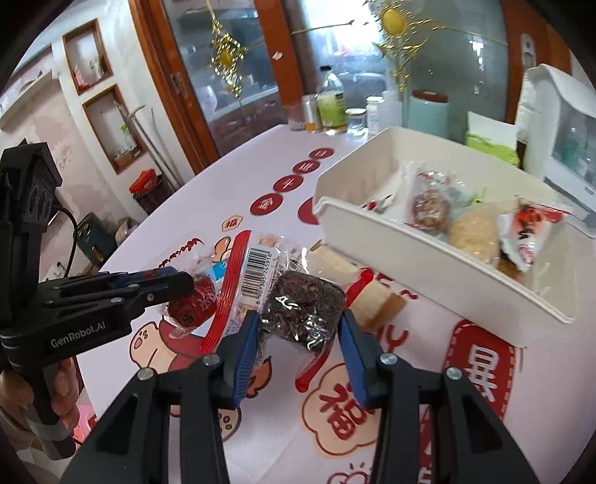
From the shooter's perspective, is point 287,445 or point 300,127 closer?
point 287,445

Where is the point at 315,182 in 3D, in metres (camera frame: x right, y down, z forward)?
(0.030, -0.131, 0.392)

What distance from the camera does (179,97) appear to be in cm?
85.5

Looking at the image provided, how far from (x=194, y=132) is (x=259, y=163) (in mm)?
847

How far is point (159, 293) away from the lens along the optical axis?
0.12 m

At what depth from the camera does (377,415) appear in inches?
6.02

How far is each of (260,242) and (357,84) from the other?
60.1 centimetres

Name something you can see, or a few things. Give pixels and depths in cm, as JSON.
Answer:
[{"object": "red-edged barcode wrapper", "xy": [298, 305], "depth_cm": 10.2}, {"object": "white bin", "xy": [440, 268], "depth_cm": 16.7}]

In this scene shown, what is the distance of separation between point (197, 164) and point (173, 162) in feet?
1.02

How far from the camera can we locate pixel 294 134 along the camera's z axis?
1.934ft

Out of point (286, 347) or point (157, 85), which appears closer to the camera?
point (286, 347)

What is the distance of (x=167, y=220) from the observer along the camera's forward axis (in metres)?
0.43

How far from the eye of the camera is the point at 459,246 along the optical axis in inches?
7.05

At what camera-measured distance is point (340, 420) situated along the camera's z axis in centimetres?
15.7

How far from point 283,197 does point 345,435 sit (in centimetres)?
35.1

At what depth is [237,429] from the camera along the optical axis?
16.3 centimetres

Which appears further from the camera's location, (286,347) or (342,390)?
(286,347)

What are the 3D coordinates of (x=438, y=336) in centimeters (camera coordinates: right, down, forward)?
(13.9, 7.9, 18.4)
